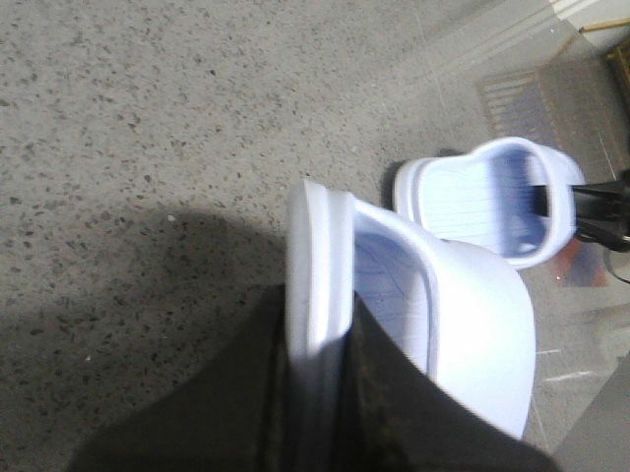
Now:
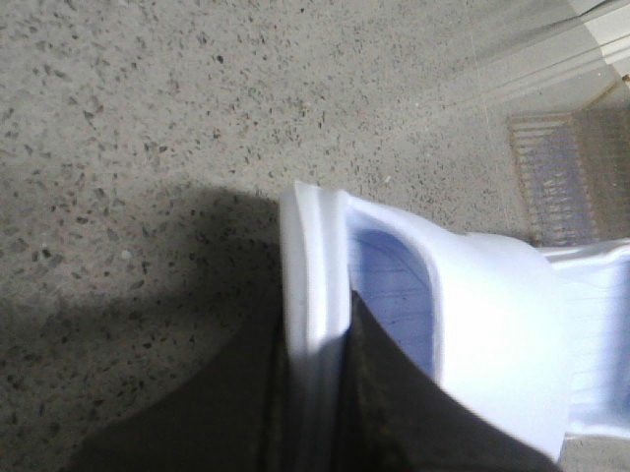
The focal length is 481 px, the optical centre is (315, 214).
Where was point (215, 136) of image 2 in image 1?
[217, 130]
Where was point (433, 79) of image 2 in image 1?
[386, 61]
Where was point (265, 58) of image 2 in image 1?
[245, 66]
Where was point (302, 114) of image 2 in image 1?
[279, 106]
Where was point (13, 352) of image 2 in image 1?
[113, 282]
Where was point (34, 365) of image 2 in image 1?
[127, 290]
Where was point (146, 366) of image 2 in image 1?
[195, 290]
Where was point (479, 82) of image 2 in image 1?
[429, 57]
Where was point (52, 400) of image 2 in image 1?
[141, 311]
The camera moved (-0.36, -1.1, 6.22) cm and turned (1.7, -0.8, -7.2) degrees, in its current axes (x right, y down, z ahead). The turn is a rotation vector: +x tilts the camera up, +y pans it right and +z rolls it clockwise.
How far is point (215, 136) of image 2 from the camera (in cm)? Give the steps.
Match in image 1: (217, 130)
Lens distortion: small
With the camera's turn undone = (217, 130) rotated by (-1.7, 0.8, 7.2) degrees = (235, 134)
Parallax in x = 235 - 215 = 20 px
Pixels from centre = 235 - 315 = -80 px
Depth = (focal length × move right - pixels from centre × move ahead) / parallax = (481 × (-0.36) - (-80) × 6.22) / 20 = (-173.16 - (-497.6)) / 20 = 324.44 / 20 = 16.2 cm
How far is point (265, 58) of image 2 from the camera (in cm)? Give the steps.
Match in image 1: (245, 66)
Lens distortion: small
With the camera's turn undone = (245, 66) rotated by (-1.7, 0.8, 7.2) degrees = (270, 75)
Parallax in y = 75 - 58 = 17 px
Pixels from centre = 75 - 214 = -139 px
Depth = (focal length × move down - pixels from centre × move ahead) / parallax = (481 × (-1.1) - (-139) × 6.22) / 17 = (-529.1 - (-864.58)) / 17 = 335.48 / 17 = 19.7 cm
